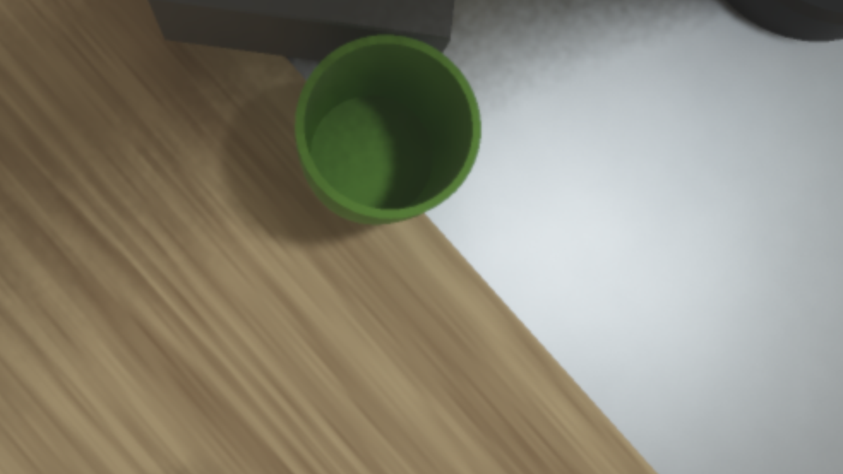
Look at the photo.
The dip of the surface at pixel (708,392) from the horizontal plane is 0 deg.
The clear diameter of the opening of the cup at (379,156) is 2 inches.
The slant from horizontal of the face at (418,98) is 84 deg.
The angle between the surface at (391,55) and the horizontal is 88 deg.
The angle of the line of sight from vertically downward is 11 deg.
